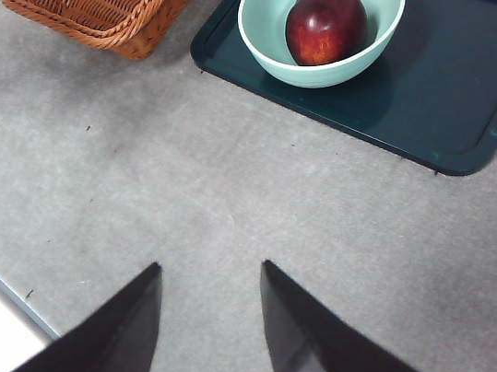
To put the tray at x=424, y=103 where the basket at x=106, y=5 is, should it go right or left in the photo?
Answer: left
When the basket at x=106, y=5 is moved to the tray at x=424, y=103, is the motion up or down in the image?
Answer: down
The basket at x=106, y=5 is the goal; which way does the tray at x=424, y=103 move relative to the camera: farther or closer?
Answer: farther
